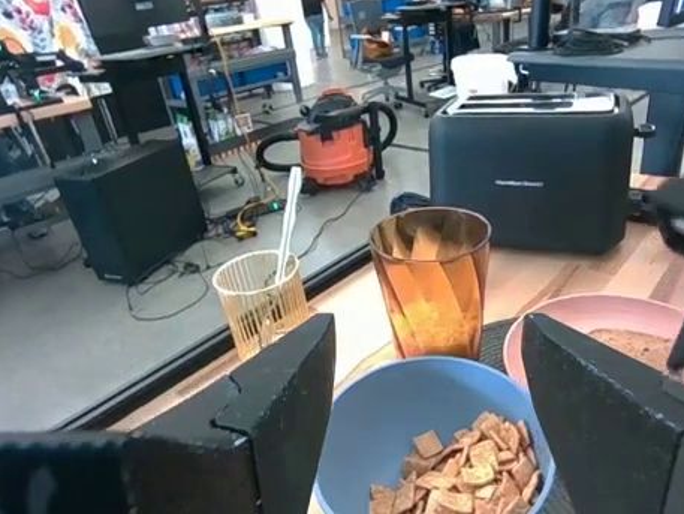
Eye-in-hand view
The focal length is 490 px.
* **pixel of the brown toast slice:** (639, 343)
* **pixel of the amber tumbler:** (430, 280)
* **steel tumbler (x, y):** Steel tumbler not visible.
